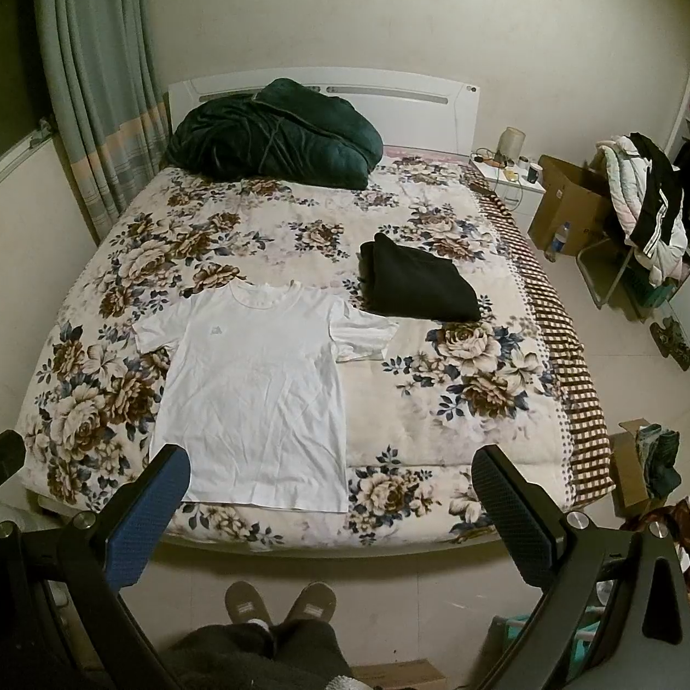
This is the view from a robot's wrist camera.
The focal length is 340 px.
**What's the depth of the nightstand in this frame?
a: 92.8 centimetres
b: 160.8 centimetres**
b

**Does the black garment at 404,280 measure wider than 50 centimetres across?
a: Yes
b: No**
b

**Does the black garment at 404,280 or the white garment at 252,402 sit farther from the camera?
a: the black garment
b: the white garment**
a

